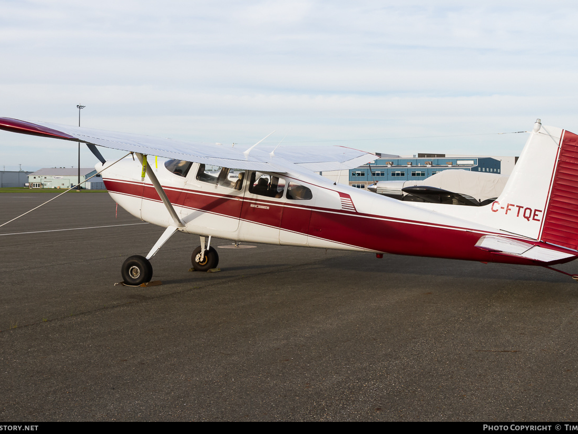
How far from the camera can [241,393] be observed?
4.02 metres

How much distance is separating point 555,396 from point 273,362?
2407 mm

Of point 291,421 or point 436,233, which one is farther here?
point 436,233

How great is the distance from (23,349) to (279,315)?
9.78ft

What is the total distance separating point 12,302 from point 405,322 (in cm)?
542

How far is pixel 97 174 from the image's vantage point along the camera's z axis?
30.0ft

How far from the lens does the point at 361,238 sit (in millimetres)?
8226

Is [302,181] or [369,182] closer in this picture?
[302,181]

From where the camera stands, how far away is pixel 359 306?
7.15 m

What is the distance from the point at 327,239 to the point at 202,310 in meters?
2.59

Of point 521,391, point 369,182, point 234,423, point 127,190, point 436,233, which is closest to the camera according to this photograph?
point 234,423

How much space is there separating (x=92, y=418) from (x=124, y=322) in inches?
106

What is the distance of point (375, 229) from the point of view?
8140 mm

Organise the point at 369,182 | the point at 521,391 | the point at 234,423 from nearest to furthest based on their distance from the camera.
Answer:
the point at 234,423
the point at 521,391
the point at 369,182

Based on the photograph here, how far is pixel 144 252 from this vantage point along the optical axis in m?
12.9

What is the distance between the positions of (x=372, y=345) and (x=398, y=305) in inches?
79.0

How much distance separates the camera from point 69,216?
2463cm

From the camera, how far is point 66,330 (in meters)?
5.80

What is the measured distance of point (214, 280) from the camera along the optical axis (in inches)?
359

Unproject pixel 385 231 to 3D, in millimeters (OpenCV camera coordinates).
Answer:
(1546, 237, 8077)

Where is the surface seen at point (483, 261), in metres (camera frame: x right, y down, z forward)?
(2.93, 0.67, 7.56)

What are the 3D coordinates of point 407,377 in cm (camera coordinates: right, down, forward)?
(104, 141, 442)

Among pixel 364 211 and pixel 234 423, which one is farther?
pixel 364 211
